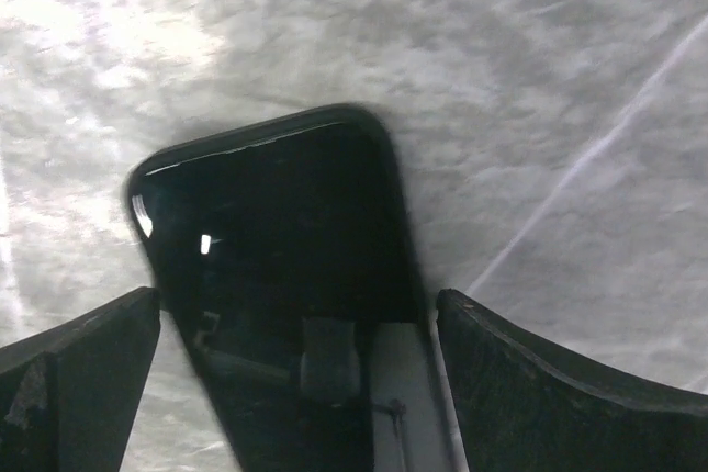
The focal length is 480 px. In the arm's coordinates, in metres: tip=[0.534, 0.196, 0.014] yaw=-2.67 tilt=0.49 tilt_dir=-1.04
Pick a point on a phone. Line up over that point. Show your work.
Phone: pixel (279, 251)
Spot straight below the gripper: (295, 296)
Offset right in the picture: about -0.005 m
Offset up in the picture: about 0.016 m
Picture right, in the arm's axes = (cos(yaw), sin(yaw)) = (cos(-2.67), sin(-2.67)) = (-0.891, -0.454)
Picture up, in the arm's axes = (-sin(yaw), cos(yaw)) = (0.454, -0.891)
Move = offset right * picture right + offset up * picture up = -0.005 * (-0.891, -0.454) + 0.016 * (0.454, -0.891) = (0.012, -0.012) m
Target = tip + move = (0.534, 0.196) + (0.012, -0.012) = (0.546, 0.184) m
Length of the move = sqrt(0.012^2 + (-0.012)^2) = 0.017 m
Lined up before the move (within 0.02 m)? 0.017 < 0.02, so yes
